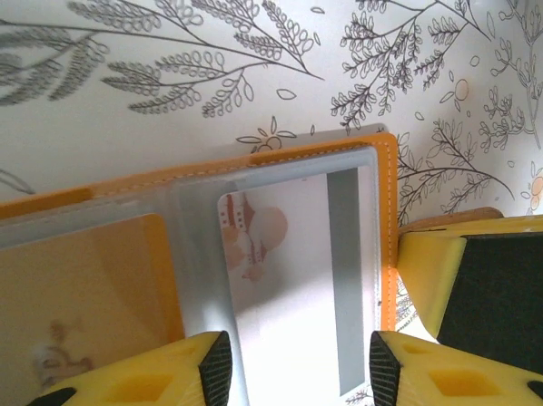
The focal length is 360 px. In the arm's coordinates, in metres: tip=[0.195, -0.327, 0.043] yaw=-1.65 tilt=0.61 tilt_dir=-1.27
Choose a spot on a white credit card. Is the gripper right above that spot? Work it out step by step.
White credit card: pixel (291, 273)
Where the gripper would land: (268, 319)
Gap right in the picture ≈ 0.008 m
Gap up in the picture ≈ 0.014 m
Picture right, in the arm's axes = (cos(yaw), sin(yaw)) = (cos(-1.65), sin(-1.65)) = (-0.079, -0.997)
Picture up, in the arm's axes = (-sin(yaw), cos(yaw)) = (0.997, -0.079)
Move = gap right × picture right + gap up × picture up = 0.008 × (-0.079, -0.997) + 0.014 × (0.997, -0.079) = (0.013, -0.009) m
Target = tip + move = (0.195, -0.327) + (0.013, -0.009) = (0.208, -0.336) m
Length of the move = √(0.013² + (-0.009)²) = 0.016 m
Lined up (within 0.02 m)? 0.016 < 0.02, so yes
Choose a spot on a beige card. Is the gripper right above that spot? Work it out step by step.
Beige card: pixel (83, 290)
Where the gripper would land: (268, 319)
Gap right in the picture ≈ -0.047 m
Gap up in the picture ≈ 0.022 m
Picture right, in the arm's axes = (cos(yaw), sin(yaw)) = (cos(-1.65), sin(-1.65)) = (-0.079, -0.997)
Picture up, in the arm's axes = (-sin(yaw), cos(yaw)) = (0.997, -0.079)
Move = gap right × picture right + gap up × picture up = -0.047 × (-0.079, -0.997) + 0.022 × (0.997, -0.079) = (0.026, 0.045) m
Target = tip + move = (0.195, -0.327) + (0.026, 0.045) = (0.221, -0.282) m
Length of the move = √(0.026² + 0.045²) = 0.052 m
Lined up (within 0.02 m)? 0.052 ≥ 0.02, so no
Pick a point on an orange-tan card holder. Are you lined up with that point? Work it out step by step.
Orange-tan card holder: pixel (389, 227)
Where the gripper would land: (268, 319)
Gap right in the picture ≈ 0.056 m
Gap up in the picture ≈ 0.019 m
Picture right, in the arm's axes = (cos(yaw), sin(yaw)) = (cos(-1.65), sin(-1.65)) = (-0.079, -0.997)
Picture up, in the arm's axes = (-sin(yaw), cos(yaw)) = (0.997, -0.079)
Move = gap right × picture right + gap up × picture up = 0.056 × (-0.079, -0.997) + 0.019 × (0.997, -0.079) = (0.015, -0.057) m
Target = tip + move = (0.195, -0.327) + (0.015, -0.057) = (0.210, -0.384) m
Length of the move = √(0.015² + (-0.057)²) = 0.059 m
Lined up (within 0.02 m)? 0.059 ≥ 0.02, so no
